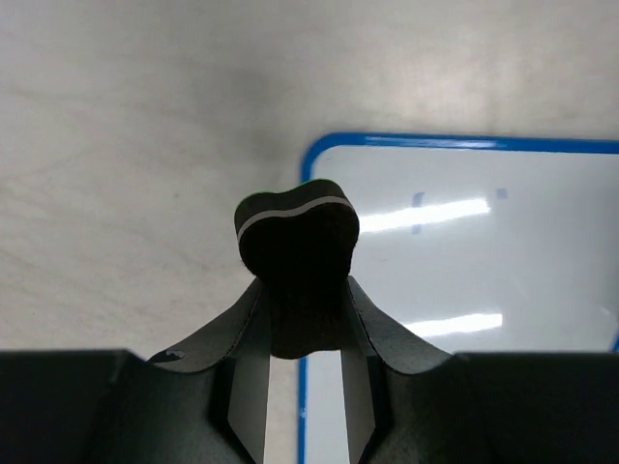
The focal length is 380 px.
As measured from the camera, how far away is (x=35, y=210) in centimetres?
21.7

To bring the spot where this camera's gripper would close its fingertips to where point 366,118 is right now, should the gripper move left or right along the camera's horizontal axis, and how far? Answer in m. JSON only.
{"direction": "right", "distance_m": 0.029}

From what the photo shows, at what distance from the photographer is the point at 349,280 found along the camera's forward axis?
0.133 m

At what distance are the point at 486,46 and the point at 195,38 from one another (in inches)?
5.34

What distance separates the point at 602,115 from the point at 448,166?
3.04 inches

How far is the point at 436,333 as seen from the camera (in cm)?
24.8

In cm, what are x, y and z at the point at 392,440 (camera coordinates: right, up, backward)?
(1.3, -3.2, -5.9)

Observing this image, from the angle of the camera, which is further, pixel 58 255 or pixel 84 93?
pixel 58 255

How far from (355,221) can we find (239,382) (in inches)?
2.79

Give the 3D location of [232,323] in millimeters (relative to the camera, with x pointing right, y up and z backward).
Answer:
(-20, -21, -94)

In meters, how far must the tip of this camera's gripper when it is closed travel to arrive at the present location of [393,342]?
0.071

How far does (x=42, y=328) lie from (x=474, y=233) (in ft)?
0.938

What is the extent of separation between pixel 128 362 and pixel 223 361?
1.34 inches

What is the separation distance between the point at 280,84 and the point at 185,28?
0.050 metres

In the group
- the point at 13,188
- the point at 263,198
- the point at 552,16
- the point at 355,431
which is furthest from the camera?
the point at 13,188

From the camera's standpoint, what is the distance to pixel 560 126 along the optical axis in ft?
0.621

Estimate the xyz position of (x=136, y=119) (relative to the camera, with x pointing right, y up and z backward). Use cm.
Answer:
(-9.0, 6.1, -19.3)

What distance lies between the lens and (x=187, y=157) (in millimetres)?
200

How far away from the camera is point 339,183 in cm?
20.5

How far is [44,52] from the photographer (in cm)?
18.1

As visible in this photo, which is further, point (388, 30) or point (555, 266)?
point (555, 266)

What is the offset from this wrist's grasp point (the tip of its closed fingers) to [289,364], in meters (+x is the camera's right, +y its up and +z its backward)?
(-0.014, -0.072, -0.118)

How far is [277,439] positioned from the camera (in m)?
0.303

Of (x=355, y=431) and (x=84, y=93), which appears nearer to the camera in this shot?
(x=355, y=431)

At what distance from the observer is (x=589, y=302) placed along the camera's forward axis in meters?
0.233

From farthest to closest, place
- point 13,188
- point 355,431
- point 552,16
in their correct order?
1. point 13,188
2. point 552,16
3. point 355,431

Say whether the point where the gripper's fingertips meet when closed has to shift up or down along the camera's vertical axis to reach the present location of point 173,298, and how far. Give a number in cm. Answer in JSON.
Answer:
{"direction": "down", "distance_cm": 2.1}
